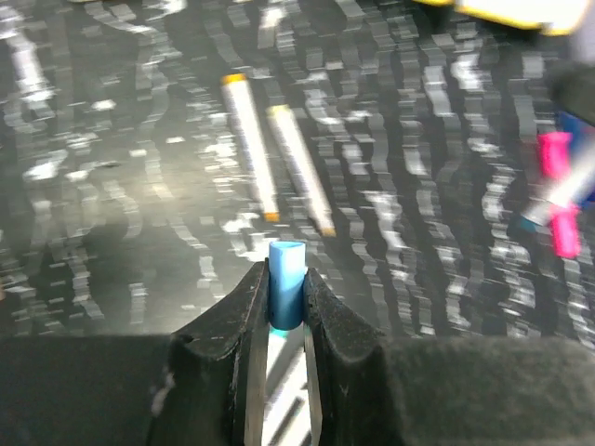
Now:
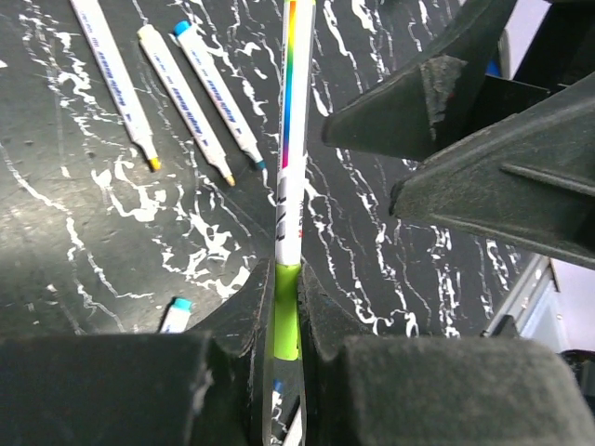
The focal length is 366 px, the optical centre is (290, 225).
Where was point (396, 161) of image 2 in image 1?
[486, 216]
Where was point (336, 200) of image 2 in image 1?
[421, 252]
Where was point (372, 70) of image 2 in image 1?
[474, 127]
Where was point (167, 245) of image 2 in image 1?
hidden
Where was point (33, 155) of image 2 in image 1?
[187, 207]
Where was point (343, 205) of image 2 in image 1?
[426, 257]
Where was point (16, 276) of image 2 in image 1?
[167, 297]
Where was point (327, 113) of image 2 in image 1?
[423, 171]
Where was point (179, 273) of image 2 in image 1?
hidden
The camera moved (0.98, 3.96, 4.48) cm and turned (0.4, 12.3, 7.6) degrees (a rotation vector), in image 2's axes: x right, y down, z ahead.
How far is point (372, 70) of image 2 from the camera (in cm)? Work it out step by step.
Same point in image 1: (474, 127)
Lens distortion: small
Without the rotation = (474, 127) rotated by (-0.4, -12.3, -7.6) degrees = (371, 120)
Disparity in y = 120 − 70 = 50 px
Pixels from centre = 120 − 225 = -105 px
Depth = (focal length × move down − pixels from centre × move ahead) ÷ disparity = (366 × 3.96 − (-105) × 4.48) ÷ 50 = (1449.36 − (-470.4)) ÷ 50 = 1919.76 ÷ 50 = 38.4 cm
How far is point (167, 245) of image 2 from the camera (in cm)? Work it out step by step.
Same point in image 1: hidden, so can't triangulate
Estimated depth ≈ 23.1 cm
